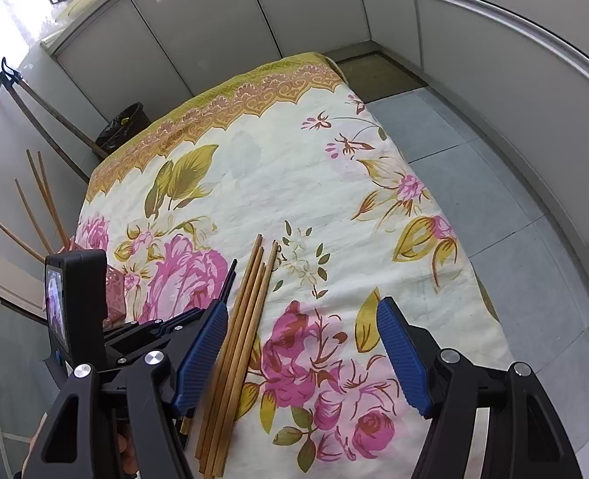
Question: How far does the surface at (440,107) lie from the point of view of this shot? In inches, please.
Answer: 28.1 inches from the camera.

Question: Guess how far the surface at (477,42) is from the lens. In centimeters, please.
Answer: About 38.5 centimeters from the camera.

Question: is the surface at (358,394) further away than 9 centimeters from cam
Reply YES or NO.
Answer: YES

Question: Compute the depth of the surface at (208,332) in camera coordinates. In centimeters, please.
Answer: I'd estimate 9.2 centimeters.

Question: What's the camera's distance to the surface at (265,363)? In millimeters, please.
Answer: Close to 214 millimeters.

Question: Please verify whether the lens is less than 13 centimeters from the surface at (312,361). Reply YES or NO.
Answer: NO

